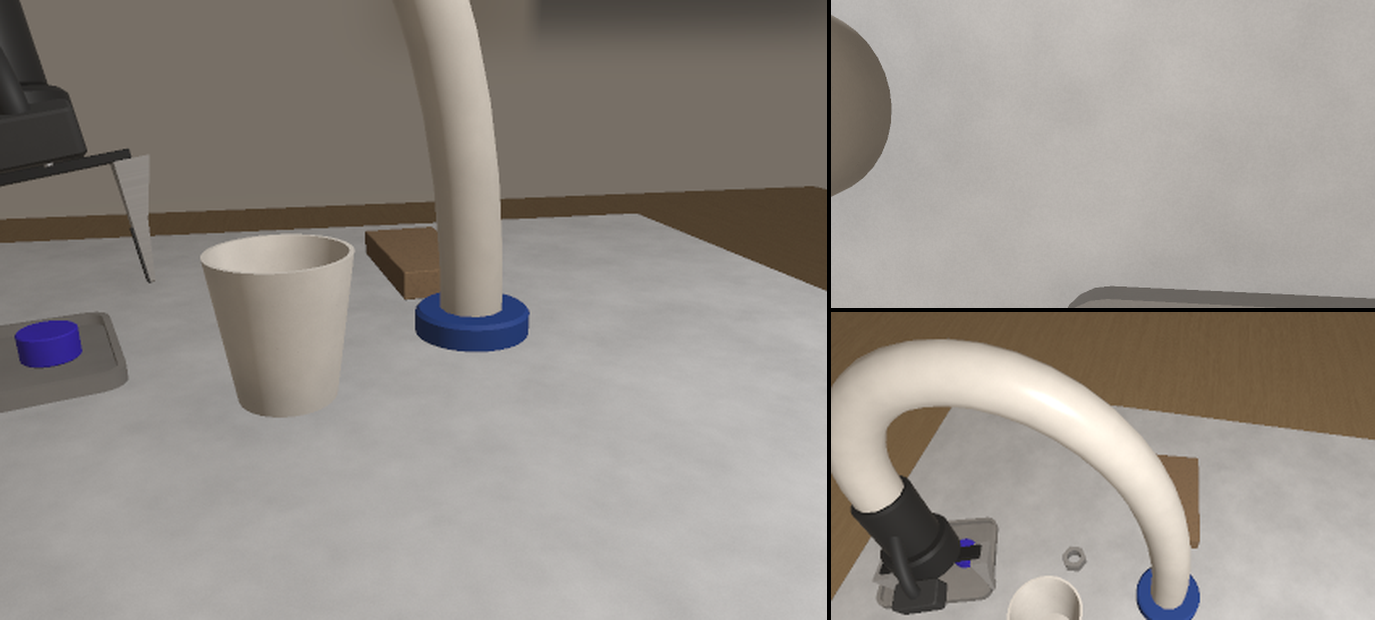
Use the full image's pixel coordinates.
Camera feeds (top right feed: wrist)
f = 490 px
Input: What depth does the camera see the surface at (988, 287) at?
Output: 163 mm
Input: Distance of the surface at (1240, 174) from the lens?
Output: 151 mm
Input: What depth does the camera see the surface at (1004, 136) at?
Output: 158 mm
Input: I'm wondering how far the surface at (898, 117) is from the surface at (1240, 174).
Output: 112 mm
